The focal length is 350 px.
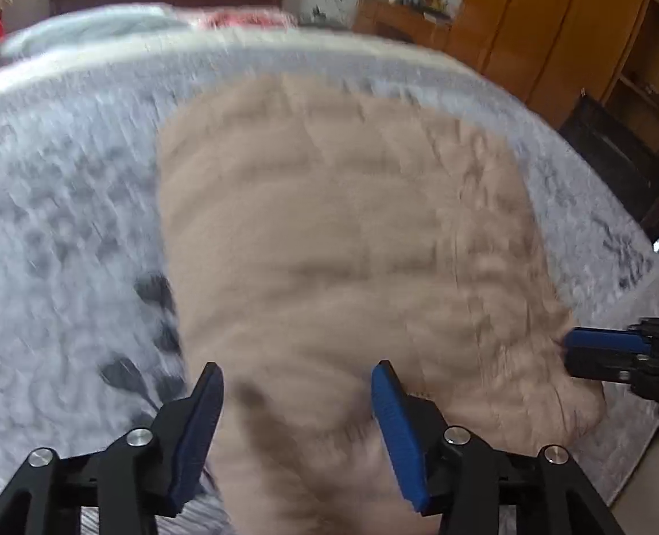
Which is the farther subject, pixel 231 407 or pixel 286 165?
pixel 286 165

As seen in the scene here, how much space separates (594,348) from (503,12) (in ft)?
6.75

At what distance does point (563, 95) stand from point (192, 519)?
6.296ft

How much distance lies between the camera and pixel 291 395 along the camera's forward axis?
125mm

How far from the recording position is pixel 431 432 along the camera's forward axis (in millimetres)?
80

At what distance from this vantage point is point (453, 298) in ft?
0.51

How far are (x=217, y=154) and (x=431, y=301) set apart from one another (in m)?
0.14

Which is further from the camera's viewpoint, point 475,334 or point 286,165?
point 286,165

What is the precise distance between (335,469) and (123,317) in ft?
0.51

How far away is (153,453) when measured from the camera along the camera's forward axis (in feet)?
0.21

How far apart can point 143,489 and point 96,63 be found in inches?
25.51

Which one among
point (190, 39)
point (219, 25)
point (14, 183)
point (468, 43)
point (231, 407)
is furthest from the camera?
point (468, 43)

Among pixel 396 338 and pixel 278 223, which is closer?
pixel 396 338

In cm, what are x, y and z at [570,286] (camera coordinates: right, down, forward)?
(25.6, 1.8, 30.8)

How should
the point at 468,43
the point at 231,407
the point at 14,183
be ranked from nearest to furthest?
the point at 231,407
the point at 14,183
the point at 468,43

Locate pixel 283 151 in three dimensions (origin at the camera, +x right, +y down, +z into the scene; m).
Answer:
(-0.025, -0.064, 0.185)

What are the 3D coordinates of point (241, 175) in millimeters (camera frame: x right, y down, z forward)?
(-46, -49, 177)

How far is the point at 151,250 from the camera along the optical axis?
0.22m

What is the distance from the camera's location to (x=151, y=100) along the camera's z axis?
35.9 cm

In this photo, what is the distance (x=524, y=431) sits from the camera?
0.406ft

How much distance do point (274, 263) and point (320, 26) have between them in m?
2.79

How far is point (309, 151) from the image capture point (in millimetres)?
190

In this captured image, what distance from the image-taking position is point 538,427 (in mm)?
127
